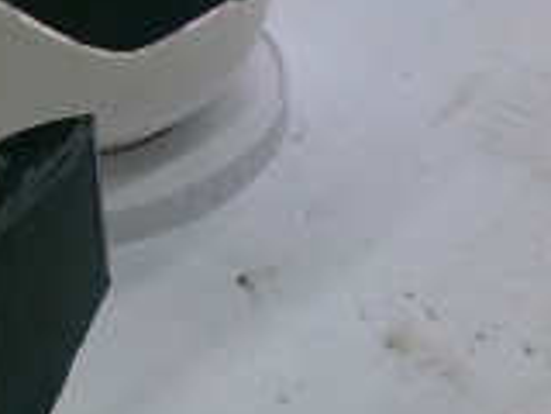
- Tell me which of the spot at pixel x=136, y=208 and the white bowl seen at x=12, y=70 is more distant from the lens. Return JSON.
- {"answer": "spot at pixel x=136, y=208"}
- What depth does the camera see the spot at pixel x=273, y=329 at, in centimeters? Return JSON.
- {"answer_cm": 23.0}
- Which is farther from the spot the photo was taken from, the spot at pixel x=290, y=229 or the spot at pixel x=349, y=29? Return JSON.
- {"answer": "spot at pixel x=349, y=29"}
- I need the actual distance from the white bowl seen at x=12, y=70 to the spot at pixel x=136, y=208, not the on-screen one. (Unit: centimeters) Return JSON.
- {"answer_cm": 6.2}
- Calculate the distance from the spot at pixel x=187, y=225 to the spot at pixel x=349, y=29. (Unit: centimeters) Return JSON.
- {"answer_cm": 15.1}
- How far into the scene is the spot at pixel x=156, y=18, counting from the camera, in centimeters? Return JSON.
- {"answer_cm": 24.3}
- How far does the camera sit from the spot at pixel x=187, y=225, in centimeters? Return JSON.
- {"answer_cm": 26.1}
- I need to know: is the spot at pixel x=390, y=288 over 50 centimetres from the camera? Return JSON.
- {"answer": false}
